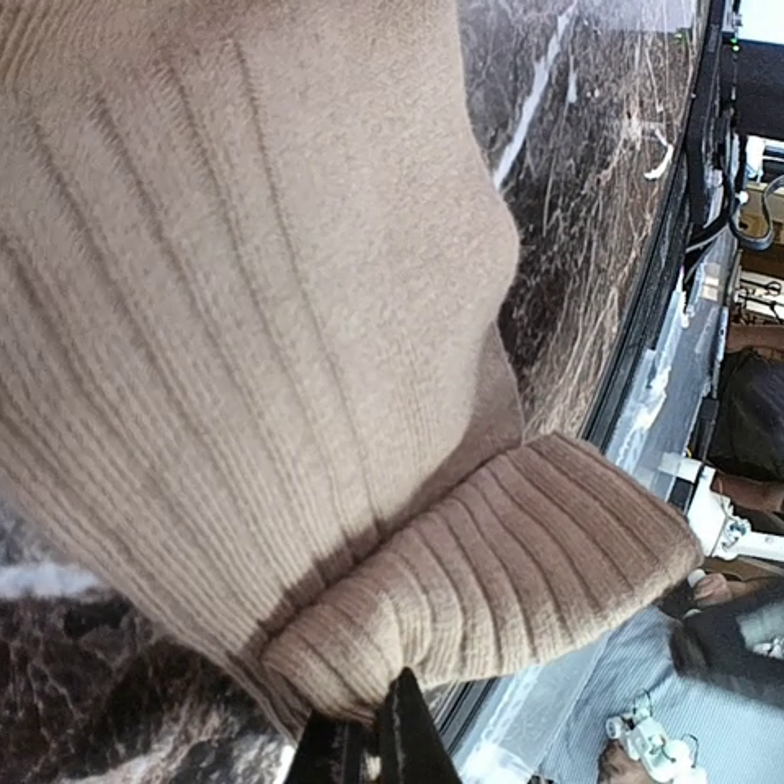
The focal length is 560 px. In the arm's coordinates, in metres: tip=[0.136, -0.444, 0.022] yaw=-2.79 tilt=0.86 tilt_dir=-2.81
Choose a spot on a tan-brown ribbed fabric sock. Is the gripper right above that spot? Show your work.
Tan-brown ribbed fabric sock: at (183, 252)
Spot straight below the gripper: (346, 675)
Offset right in the image ≈ -0.018 m
Offset up in the image ≈ 0.079 m
Image right, in the arm's axes = (cos(yaw), sin(yaw)) = (cos(-2.79), sin(-2.79)) = (-0.939, -0.344)
Image up, in the arm's axes = (-sin(yaw), cos(yaw)) = (0.344, -0.939)
Move = offset right · image right + offset up · image up = -0.018 · (-0.939, -0.344) + 0.079 · (0.344, -0.939) = (0.044, -0.068) m
New position = tip + move = (0.136, -0.444) + (0.044, -0.068) = (0.180, -0.512) m
Length of the move = √(0.044² + (-0.068)²) = 0.081 m
Lined up (within 0.02 m)? 0.081 ≥ 0.02, so no
